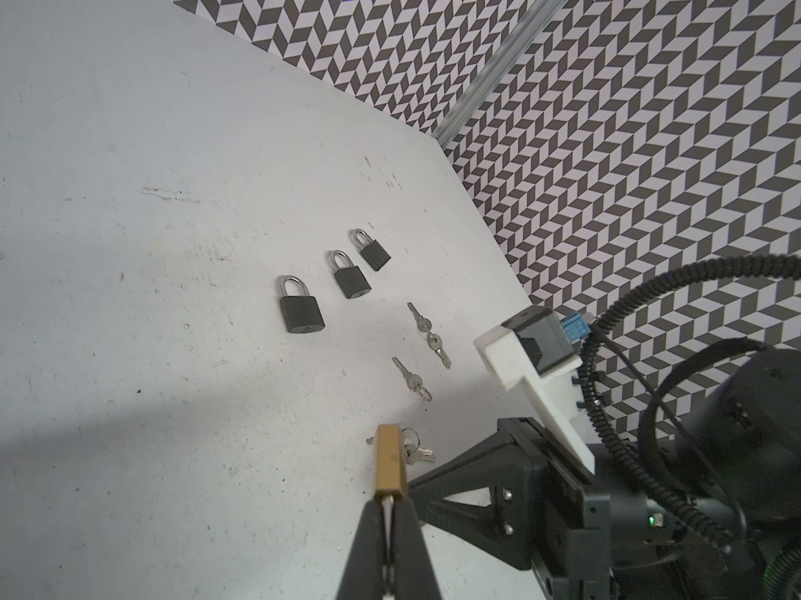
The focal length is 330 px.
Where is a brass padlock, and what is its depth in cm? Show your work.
Location: (390, 460)
Edge pixels: (390, 424), (390, 496)
Apparent size = 496 - 424 = 72 px
Actual size ≈ 2.3 cm
Depth = focal length * actual size / apparent size = 330 * 2.3 / 72 = 10.5 cm
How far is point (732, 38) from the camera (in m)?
0.494
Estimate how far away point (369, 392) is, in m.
0.296
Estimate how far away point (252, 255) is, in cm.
29.0
